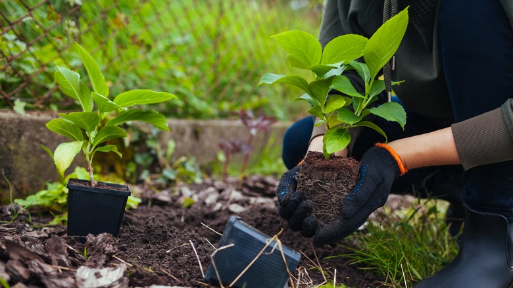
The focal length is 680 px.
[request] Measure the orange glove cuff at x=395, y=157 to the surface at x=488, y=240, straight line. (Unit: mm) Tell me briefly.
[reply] 226 millimetres
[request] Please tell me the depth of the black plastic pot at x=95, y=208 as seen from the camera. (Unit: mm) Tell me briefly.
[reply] Around 1078 millimetres.
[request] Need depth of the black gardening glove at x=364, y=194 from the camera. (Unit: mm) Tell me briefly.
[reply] Roughly 1037 millimetres.
